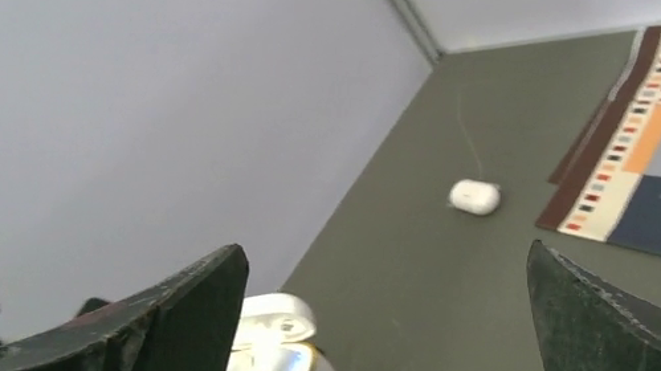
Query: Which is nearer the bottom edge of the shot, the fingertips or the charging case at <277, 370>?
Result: The charging case at <277, 370>.
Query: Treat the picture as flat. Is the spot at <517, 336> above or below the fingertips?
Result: Below.
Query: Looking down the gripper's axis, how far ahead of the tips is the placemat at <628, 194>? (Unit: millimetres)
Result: 249 millimetres.
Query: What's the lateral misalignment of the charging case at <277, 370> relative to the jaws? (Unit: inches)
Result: Left 1.7 inches.
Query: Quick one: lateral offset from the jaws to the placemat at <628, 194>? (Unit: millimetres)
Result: Right 236 millimetres.
